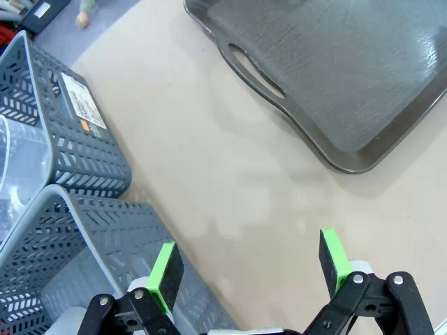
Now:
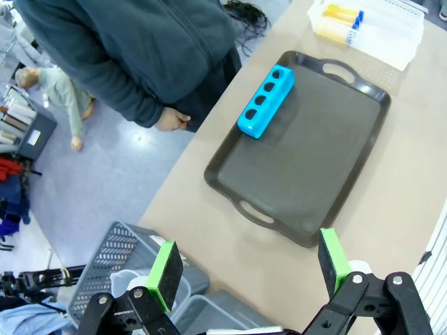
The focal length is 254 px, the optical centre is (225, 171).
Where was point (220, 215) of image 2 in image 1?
[188, 68]
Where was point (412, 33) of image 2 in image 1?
out of view
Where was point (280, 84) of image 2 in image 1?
out of view
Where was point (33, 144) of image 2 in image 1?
[39, 16]
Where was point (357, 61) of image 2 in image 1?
out of view
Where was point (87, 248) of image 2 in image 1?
hidden
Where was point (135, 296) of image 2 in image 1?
on the gripper
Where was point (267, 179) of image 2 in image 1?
[293, 30]
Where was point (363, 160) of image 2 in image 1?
out of view
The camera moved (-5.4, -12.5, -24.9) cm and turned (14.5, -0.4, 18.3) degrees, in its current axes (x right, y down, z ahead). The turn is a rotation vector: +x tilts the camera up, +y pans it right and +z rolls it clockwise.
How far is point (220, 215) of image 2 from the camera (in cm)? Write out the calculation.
Match in image 1: (188, 68)
Lens distortion: too large to triangulate
Estimated depth ≈ 54.8 cm
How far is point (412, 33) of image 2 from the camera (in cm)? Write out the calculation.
Match in image 1: out of view, so can't triangulate
Estimated depth ≈ 50.2 cm
